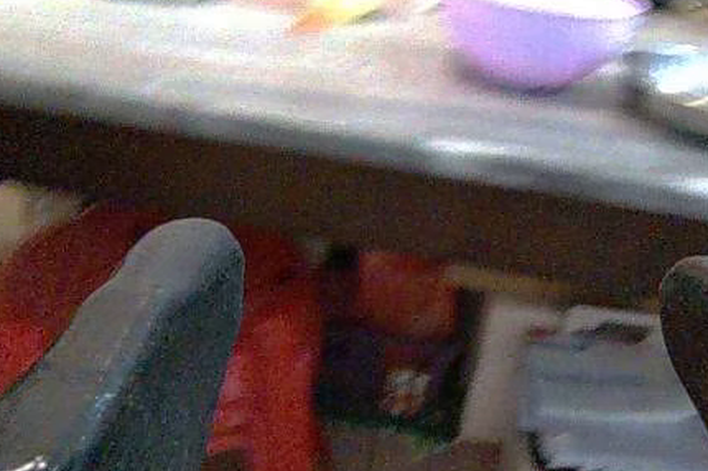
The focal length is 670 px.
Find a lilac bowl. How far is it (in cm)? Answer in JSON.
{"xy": [531, 27], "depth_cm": 42.1}
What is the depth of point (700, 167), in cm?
39.8
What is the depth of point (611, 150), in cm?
40.2
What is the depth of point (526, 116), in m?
0.432
